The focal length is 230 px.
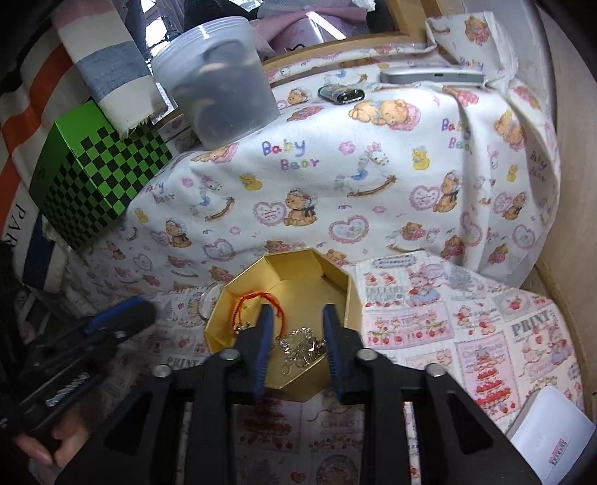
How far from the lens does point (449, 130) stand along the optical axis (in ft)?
0.402

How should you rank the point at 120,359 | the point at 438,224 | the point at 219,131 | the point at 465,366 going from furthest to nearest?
the point at 120,359 → the point at 438,224 → the point at 219,131 → the point at 465,366

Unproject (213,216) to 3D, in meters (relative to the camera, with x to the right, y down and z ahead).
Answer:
(-0.078, -0.032, 0.199)

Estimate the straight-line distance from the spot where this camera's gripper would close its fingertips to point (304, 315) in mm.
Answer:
69

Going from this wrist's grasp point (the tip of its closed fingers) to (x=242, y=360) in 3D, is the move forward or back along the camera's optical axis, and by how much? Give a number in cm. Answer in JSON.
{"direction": "back", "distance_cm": 5.3}

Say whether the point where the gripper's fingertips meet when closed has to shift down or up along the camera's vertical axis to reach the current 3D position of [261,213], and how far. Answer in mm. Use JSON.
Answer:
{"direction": "up", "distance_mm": 69}

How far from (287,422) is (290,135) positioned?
20.3 cm

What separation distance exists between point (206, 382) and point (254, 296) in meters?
0.157

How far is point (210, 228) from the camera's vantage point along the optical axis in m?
0.208

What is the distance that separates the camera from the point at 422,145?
0.133m

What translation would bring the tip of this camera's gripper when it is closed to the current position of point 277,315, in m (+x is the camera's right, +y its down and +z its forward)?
(-0.021, 0.022, 0.074)

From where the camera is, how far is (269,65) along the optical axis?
0.208m

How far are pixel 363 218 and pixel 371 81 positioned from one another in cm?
14.8

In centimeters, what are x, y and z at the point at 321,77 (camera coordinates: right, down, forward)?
(2.4, -18.3, 18.9)

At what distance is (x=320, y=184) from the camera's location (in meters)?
0.166

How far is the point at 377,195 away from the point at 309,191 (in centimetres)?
5.3

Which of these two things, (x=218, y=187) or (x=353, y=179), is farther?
(x=218, y=187)

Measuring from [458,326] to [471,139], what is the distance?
144 millimetres

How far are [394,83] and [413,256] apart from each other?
162 millimetres

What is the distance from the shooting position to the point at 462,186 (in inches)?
6.00

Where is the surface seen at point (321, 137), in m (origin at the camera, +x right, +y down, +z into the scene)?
(0.015, -0.076, 0.138)

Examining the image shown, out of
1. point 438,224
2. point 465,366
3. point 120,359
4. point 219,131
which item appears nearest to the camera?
point 465,366

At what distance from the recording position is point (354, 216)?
19.0cm

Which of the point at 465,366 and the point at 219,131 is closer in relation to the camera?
the point at 465,366

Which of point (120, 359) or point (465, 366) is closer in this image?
point (465, 366)

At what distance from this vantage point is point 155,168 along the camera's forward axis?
0.758 feet

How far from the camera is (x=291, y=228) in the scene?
20.4cm
